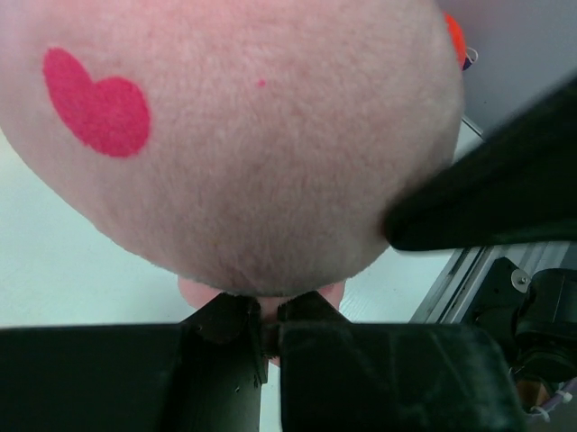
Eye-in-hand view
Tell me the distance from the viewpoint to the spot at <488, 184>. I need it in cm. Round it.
6 centimetres

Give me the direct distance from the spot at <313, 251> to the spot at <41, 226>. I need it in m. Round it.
0.34 metres

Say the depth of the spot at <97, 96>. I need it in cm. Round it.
6 centimetres

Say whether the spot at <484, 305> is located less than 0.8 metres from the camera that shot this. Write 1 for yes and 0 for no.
1

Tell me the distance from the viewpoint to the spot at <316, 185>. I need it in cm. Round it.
7 centimetres

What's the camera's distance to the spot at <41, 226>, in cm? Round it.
32 centimetres

